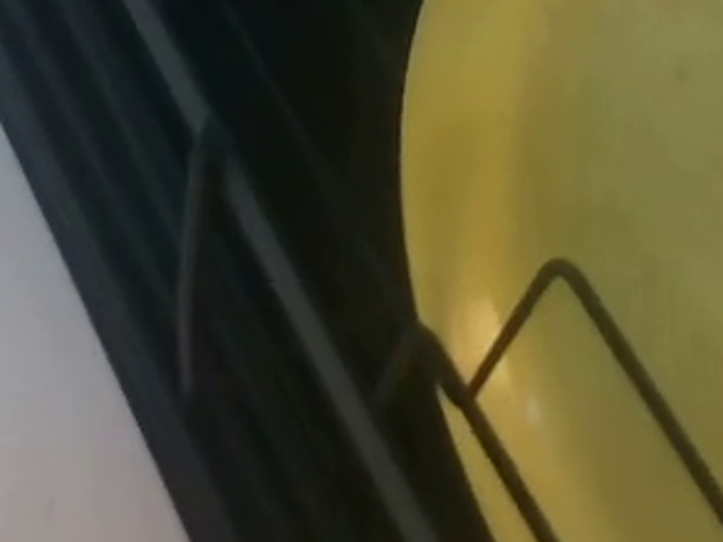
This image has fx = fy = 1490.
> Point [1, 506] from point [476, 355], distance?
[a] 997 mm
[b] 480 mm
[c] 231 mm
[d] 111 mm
d
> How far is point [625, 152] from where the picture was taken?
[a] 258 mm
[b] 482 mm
a
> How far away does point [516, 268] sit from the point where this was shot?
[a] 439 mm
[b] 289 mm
b
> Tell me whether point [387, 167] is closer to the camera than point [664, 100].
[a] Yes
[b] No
b
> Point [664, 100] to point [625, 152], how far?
15 mm.
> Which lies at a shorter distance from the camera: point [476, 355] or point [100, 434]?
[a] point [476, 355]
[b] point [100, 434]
a
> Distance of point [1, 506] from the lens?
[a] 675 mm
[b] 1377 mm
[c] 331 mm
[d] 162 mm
c
